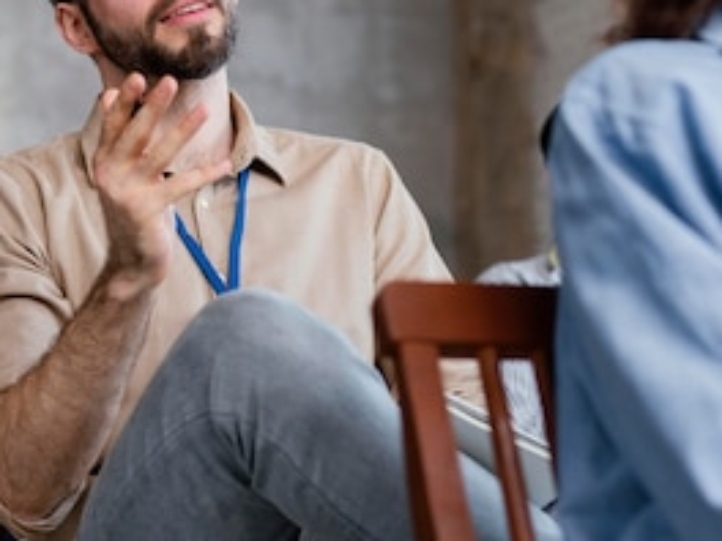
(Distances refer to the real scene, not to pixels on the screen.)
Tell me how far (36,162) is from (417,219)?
1.35 ft

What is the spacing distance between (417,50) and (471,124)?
347mm

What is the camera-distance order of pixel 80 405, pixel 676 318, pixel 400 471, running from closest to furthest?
pixel 676 318 < pixel 400 471 < pixel 80 405

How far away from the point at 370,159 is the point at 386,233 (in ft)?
0.28

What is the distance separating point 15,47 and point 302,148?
527 cm

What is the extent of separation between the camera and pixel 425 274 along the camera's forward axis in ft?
7.27

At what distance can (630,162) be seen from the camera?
47.5 inches

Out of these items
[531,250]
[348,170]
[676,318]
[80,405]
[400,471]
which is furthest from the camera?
[531,250]

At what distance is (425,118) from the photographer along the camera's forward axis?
25.9 ft

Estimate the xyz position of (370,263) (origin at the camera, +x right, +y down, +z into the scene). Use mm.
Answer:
(10, -7, 2192)

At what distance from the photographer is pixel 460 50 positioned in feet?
26.1

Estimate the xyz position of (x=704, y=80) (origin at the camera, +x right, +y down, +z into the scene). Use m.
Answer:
(0.20, -0.11, 1.22)

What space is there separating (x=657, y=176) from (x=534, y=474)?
103cm

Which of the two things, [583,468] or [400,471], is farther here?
[400,471]

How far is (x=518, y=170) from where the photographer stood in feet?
25.4

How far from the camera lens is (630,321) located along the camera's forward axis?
45.3 inches

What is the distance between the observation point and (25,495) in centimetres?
189

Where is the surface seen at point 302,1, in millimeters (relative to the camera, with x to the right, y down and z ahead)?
(-218, -997, 7735)

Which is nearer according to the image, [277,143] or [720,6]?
[720,6]

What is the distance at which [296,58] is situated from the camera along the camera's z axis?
7702 mm

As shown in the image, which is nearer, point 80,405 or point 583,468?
point 583,468

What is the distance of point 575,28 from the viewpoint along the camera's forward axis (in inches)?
296

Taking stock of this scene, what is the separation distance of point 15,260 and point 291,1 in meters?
5.75
